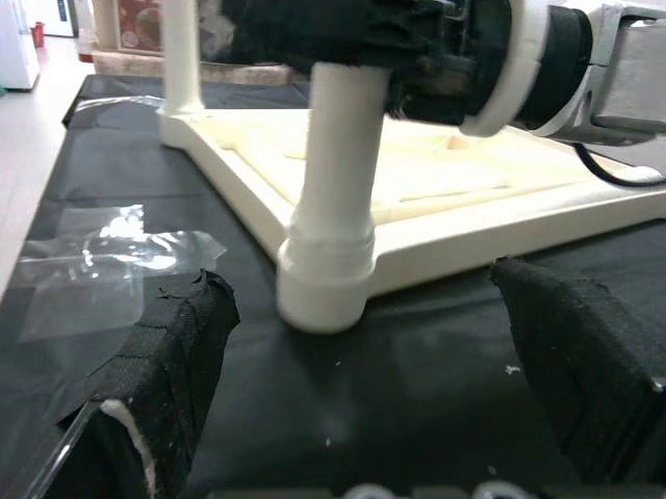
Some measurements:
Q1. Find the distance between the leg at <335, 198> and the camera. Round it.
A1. It's 20 cm away.

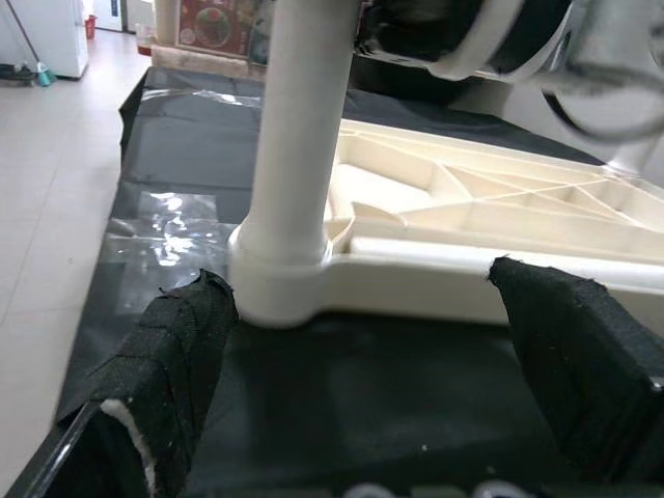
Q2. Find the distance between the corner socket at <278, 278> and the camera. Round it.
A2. It's 21 cm away.

